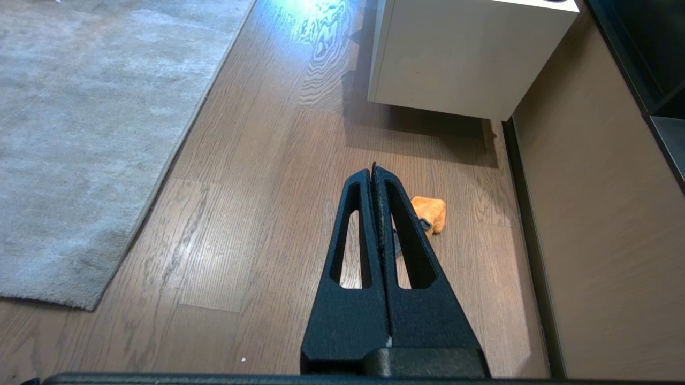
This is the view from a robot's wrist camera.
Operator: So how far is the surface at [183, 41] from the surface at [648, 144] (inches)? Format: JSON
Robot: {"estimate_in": 49.8}
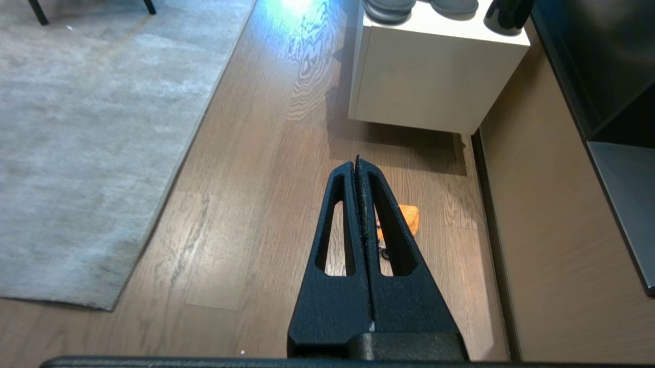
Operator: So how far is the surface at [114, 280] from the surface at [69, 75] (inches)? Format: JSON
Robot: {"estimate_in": 32.4}
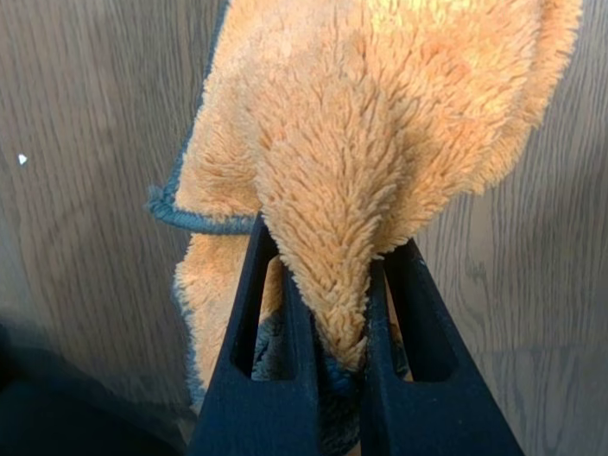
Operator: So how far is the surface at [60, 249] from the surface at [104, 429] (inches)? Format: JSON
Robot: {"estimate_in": 6.5}
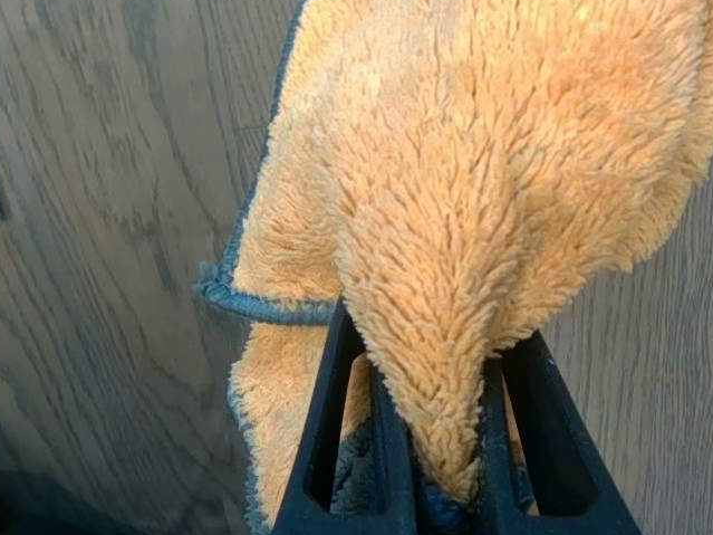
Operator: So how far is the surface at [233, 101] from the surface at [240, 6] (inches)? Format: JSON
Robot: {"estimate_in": 2.0}
